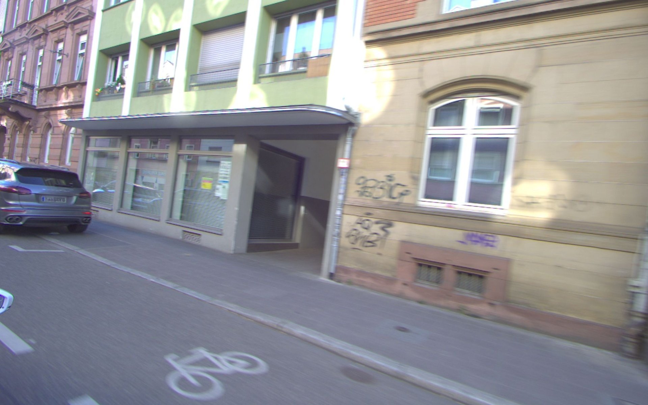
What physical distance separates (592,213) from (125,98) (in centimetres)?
1364

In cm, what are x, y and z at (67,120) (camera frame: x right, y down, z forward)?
(-941, -320, 1214)

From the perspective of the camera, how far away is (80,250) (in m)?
7.26

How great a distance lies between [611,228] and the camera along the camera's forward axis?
491 centimetres

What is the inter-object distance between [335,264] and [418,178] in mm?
2435

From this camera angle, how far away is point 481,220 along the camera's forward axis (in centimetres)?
576

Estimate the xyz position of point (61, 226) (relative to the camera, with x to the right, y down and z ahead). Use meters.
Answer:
(-6.58, 0.36, 8.31)

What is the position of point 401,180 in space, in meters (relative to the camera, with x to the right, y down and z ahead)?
(1.50, -0.59, 6.60)

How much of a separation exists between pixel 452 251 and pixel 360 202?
2.06 meters

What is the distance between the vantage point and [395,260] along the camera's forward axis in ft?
21.2

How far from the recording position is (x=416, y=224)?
6.33 m

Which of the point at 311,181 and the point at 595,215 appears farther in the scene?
the point at 311,181

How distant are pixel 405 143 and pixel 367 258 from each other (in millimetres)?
2348

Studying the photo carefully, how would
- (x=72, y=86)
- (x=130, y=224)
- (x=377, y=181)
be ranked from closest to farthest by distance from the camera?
1. (x=377, y=181)
2. (x=130, y=224)
3. (x=72, y=86)

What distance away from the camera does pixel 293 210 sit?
1145 cm

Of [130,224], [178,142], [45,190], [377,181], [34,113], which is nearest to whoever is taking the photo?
[377,181]

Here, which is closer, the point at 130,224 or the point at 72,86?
the point at 130,224

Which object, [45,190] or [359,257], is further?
[45,190]

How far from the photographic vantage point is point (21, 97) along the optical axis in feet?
57.1

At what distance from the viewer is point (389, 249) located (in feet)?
21.5

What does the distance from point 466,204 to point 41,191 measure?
9361mm

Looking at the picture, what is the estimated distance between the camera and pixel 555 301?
5.15 metres

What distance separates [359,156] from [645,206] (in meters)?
4.62
